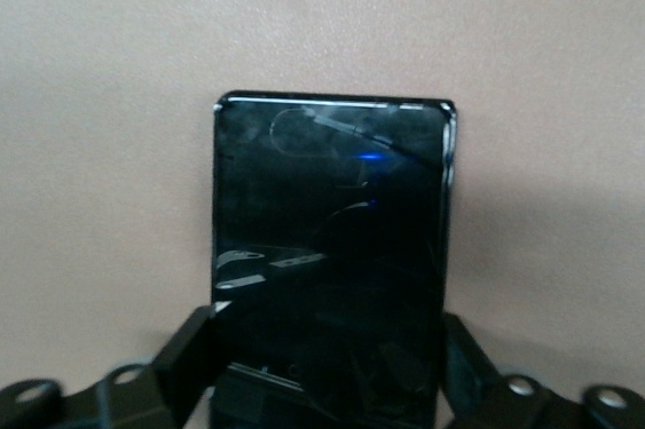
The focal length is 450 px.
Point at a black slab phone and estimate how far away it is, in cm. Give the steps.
Position in the image: (331, 184)
Edge pixels: (212, 263), (445, 267)
Size in pixels = √((445 - 212)² + (267 - 263)²) = 233 px
Actual size ≈ 7.1 cm
Depth = focal length · actual size / size in pixels = 450 · 7.1 / 233 = 13.7 cm
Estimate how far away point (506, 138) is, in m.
0.138
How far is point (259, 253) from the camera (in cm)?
13.4
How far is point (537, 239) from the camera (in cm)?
14.1
